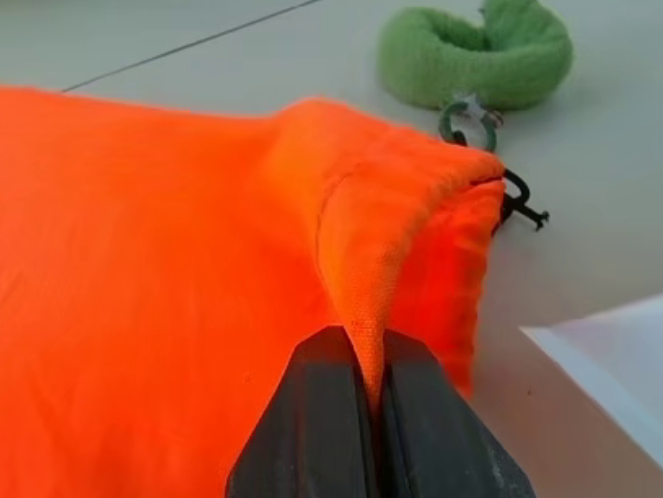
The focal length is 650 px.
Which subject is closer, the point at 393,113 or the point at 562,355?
the point at 562,355

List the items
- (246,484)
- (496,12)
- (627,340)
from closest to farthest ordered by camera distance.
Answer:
(246,484) < (627,340) < (496,12)

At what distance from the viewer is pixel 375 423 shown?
0.077m

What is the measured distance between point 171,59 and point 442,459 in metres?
0.251

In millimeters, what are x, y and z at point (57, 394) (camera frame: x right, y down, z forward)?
(-55, 29, 125)

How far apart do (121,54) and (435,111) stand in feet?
0.466

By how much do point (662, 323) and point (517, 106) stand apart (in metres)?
0.106

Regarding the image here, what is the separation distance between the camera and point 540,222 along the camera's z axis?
0.193 meters

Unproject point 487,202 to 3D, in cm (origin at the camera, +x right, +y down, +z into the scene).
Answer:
(3.4, -1.0, 14.6)

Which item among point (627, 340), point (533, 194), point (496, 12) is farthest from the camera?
point (496, 12)

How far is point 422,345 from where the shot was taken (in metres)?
0.083

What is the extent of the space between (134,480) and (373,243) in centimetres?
6.1

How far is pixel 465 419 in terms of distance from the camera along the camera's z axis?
73 millimetres

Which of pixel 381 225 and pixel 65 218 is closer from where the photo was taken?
pixel 381 225

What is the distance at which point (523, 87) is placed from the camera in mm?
238

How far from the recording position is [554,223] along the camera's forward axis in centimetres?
19.6

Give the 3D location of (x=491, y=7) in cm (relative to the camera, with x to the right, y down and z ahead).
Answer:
(6.1, -9.3, 25.7)

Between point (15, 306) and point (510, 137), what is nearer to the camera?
point (15, 306)

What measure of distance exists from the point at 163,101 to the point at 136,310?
0.138 metres

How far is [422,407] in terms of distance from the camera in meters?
0.073

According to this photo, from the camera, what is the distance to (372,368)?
0.268ft

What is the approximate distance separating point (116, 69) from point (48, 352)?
0.177m

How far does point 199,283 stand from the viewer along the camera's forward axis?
0.458 ft
